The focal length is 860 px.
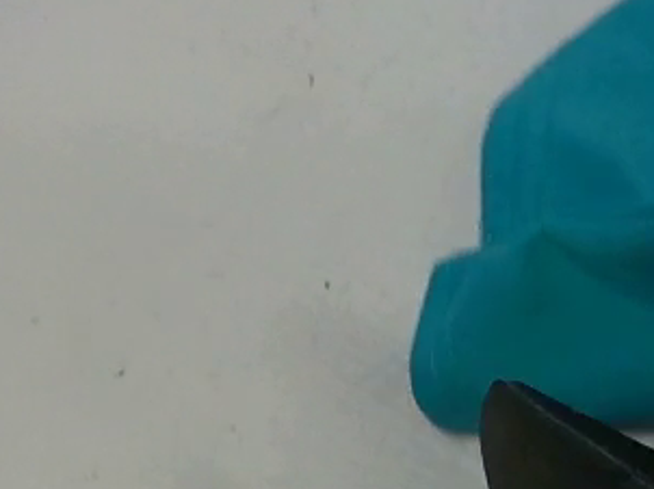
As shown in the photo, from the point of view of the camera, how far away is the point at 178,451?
247 mm

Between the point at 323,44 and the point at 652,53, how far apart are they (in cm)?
9.9

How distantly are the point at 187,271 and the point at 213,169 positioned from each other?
35 millimetres

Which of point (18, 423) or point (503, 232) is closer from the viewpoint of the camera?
point (503, 232)

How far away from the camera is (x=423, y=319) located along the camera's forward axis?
0.227 meters

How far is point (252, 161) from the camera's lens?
10.71 inches

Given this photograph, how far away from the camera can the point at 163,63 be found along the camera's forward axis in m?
0.305

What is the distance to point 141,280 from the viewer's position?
0.275m

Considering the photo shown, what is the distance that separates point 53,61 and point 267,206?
130mm

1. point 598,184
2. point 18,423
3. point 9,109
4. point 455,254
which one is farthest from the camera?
point 9,109

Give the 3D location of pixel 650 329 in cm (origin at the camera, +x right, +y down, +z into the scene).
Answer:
(7.0, 1.9, 19.4)

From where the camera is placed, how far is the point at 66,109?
320mm

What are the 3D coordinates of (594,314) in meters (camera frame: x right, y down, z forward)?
(0.060, 0.016, 0.200)

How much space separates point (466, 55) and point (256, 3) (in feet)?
0.269

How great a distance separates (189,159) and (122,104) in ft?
0.139

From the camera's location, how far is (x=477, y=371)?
20.9 cm

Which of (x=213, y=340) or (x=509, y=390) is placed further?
(x=213, y=340)

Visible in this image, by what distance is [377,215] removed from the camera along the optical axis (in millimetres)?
246

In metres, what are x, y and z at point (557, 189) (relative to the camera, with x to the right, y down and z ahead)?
(0.055, -0.013, 0.215)

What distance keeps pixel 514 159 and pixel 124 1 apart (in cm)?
17.6

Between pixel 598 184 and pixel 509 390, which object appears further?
pixel 598 184

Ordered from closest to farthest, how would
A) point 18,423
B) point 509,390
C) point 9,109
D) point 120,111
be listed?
point 509,390 < point 18,423 < point 120,111 < point 9,109

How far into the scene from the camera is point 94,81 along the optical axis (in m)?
0.317
